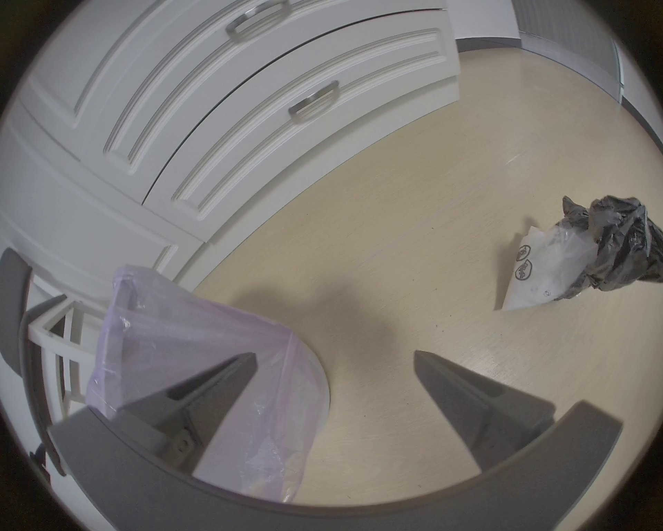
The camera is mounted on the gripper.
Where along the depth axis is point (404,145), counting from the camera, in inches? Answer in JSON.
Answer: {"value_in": 13.1}
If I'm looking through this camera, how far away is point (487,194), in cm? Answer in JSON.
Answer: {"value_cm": 21.7}
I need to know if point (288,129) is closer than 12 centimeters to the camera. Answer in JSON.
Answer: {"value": false}
